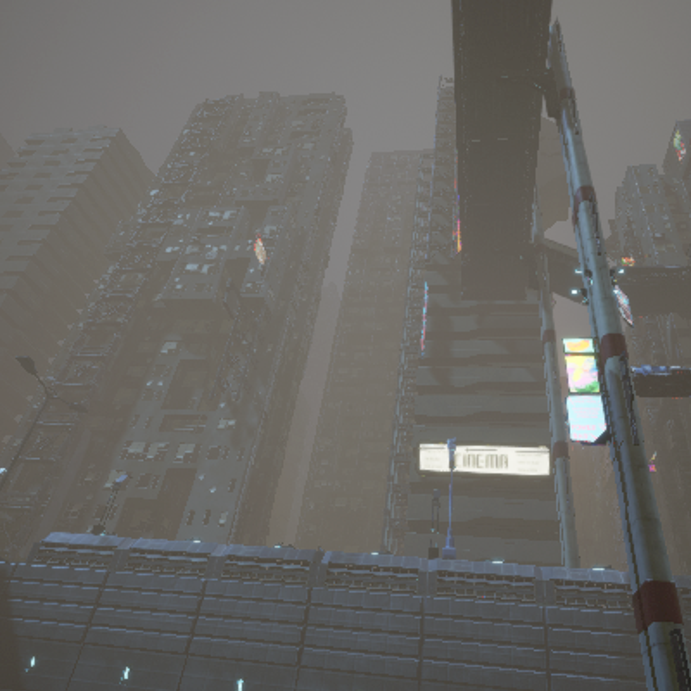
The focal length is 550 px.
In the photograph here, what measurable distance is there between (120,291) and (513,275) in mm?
43987

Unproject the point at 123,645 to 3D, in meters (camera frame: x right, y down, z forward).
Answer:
(-11.51, 15.65, 30.55)

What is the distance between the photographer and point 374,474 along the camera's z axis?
7513 cm

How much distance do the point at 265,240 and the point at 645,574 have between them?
55225mm

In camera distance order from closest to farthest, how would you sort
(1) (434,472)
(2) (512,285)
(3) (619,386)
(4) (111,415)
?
(3) (619,386) → (1) (434,472) → (2) (512,285) → (4) (111,415)

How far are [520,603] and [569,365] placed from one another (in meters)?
14.0

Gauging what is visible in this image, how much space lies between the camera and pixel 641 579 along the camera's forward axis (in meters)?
16.5

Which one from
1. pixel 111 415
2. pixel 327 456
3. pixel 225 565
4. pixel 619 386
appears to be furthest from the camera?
pixel 327 456

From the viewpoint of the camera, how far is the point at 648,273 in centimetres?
4406

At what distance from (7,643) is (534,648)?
91.8 feet

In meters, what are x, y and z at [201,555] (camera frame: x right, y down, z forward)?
(-8.19, 12.03, 33.09)

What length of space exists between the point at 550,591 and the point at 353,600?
10.1 m

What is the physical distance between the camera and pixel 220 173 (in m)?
80.0

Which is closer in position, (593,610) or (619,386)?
(619,386)

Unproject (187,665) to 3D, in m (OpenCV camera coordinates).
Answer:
(-7.92, 16.25, 29.49)

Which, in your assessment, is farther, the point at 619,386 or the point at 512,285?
the point at 512,285

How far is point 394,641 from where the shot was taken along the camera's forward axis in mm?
27917

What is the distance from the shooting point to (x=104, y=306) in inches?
2662

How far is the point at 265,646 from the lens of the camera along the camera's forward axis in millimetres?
29029

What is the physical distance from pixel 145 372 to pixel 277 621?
1464 inches

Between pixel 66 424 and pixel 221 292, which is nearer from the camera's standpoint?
pixel 66 424

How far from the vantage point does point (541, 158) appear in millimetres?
70987

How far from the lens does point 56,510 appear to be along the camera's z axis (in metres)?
52.2
